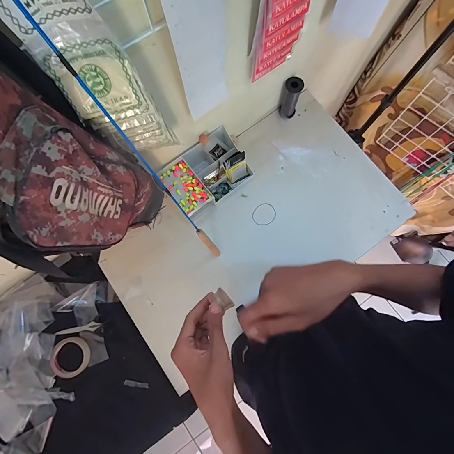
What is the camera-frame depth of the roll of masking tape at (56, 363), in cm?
66.2
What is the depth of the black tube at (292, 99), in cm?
74.2
